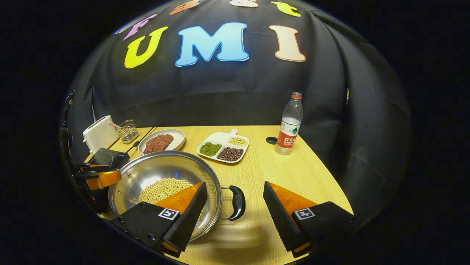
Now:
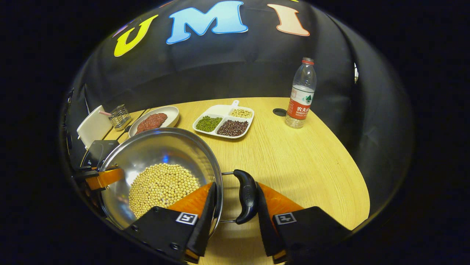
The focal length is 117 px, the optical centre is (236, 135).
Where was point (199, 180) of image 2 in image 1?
hidden
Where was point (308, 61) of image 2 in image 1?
[296, 95]
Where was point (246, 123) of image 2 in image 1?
[241, 150]
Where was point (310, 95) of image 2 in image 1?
[296, 127]
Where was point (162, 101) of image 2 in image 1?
[168, 122]
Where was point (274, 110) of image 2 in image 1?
[267, 139]
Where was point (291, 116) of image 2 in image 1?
[280, 145]
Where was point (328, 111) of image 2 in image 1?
[320, 135]
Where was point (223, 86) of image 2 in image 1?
[223, 114]
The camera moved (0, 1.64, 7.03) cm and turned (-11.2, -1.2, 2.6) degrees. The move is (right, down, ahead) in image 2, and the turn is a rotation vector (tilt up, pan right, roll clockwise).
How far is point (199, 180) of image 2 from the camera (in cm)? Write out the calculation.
Same point in image 1: hidden, so can't triangulate
Estimated depth ≈ 19.0 cm
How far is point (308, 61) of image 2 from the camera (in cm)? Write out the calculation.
Same point in image 1: (296, 95)
Lens distortion: too large to triangulate
Estimated depth ≈ 19.6 cm
